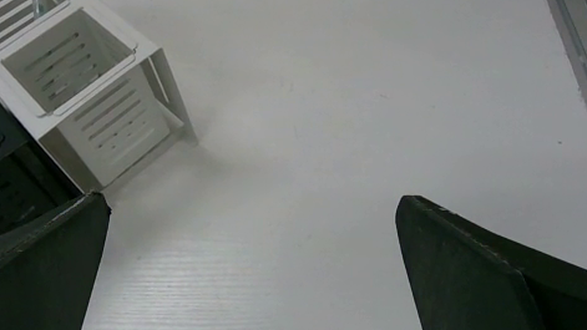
left/right shift for the white perforated square metal bin at (49, 79):
Left by 165 millimeters
fingertip plane to the white perforated square metal bin at (49, 79):
215 millimeters
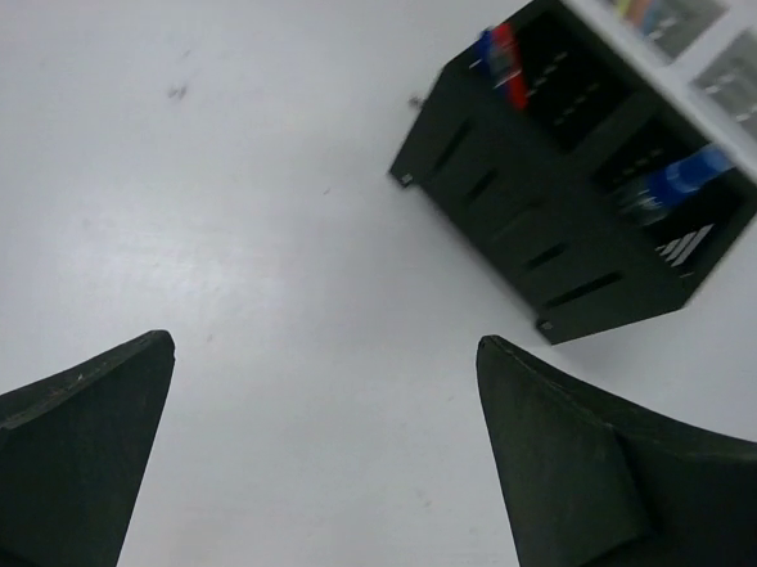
left/right shift for the blue-capped bottle at (649, 197):
Right by 192 millimeters
fingertip plane to the blue-capped bottle at (649, 197):
152 millimeters
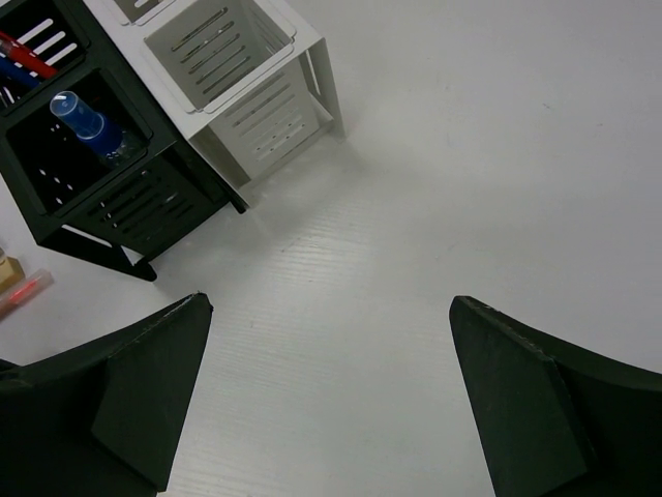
left/right shift for the blue-capped bottle at (111, 142):
Left by 142 millimeters
fingertip plane to the blue-capped bottle at (111, 142):
141 millimeters
